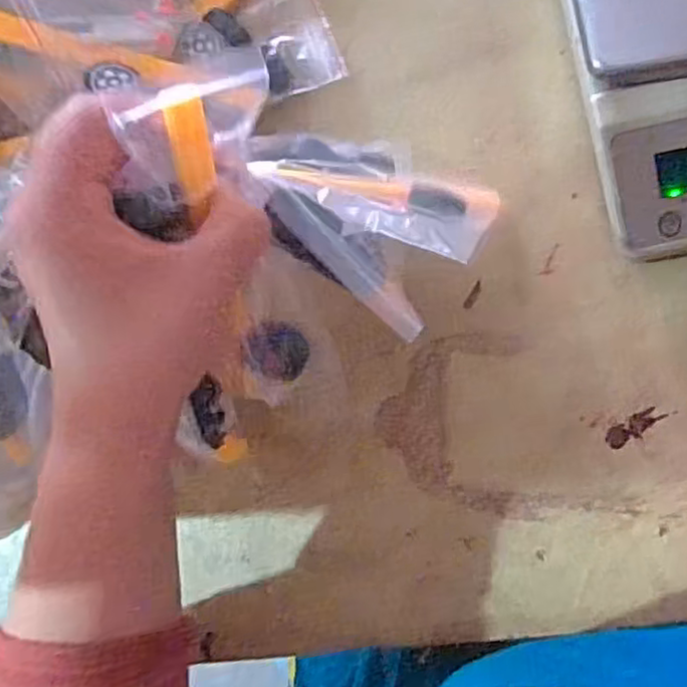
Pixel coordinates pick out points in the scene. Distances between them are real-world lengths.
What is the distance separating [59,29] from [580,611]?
1.424ft

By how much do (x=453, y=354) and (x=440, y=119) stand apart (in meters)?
0.15

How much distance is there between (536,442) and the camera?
0.39m

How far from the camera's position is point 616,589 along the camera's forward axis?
36.9 cm

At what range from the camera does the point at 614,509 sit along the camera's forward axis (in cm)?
37.0

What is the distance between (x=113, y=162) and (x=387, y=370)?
0.647ft

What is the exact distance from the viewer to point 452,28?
420 mm

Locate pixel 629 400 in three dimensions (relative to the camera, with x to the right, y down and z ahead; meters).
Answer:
(0.166, 0.033, 0.371)

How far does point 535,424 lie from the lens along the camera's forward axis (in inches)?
15.31

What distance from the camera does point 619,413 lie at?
0.37m

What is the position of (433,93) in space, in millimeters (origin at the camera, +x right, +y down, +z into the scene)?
(60, -157, 420)

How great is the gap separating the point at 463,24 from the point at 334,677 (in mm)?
488

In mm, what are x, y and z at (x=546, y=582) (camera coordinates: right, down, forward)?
(119, 134, 381)

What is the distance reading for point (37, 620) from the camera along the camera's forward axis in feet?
1.03

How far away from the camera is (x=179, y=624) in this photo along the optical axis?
358mm

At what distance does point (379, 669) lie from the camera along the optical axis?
20.94 inches
